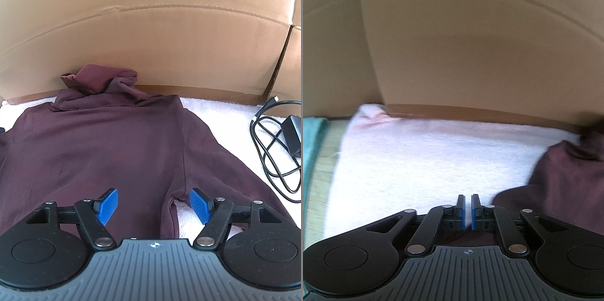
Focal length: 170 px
1. Depth estimate for the hoodie @ (587, 181), please.
A) 16.9 centimeters
B) 1.9 centimeters
C) 8.2 centimeters
D) 3.9 centimeters
A
2. is the surface at (396, 150) behind the surface at (426, 224) depth-wise
A) No
B) Yes
B
3. How far into the scene is the towel @ (425, 162), counting from the camera?
A) 34.4 centimeters
B) 18.3 centimeters
B
4. Depth of the surface at (574, 43) from the viewer?
A) 5.2 centimeters
B) 9.2 centimeters
B
5. how far is the towel @ (425, 162) from the hoodie @ (587, 181) in real life
A) 12.7 centimeters
B) 31.2 centimeters
C) 48.9 centimeters
D) 19.9 centimeters
D
